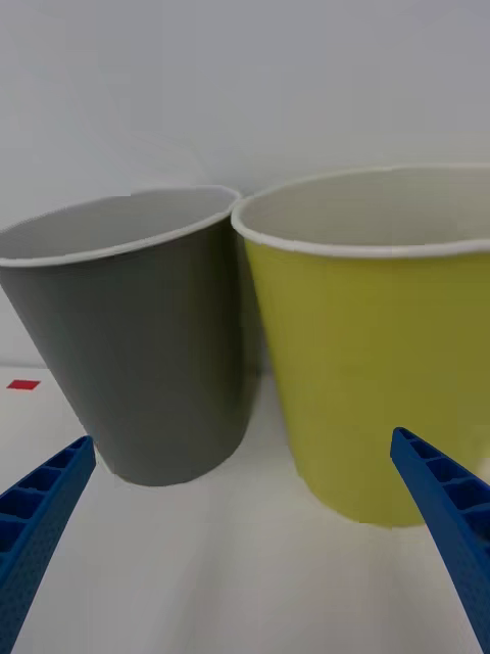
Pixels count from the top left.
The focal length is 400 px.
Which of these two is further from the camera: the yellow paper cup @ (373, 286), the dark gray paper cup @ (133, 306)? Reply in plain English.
As for the yellow paper cup @ (373, 286) and the dark gray paper cup @ (133, 306), the farther away is the dark gray paper cup.
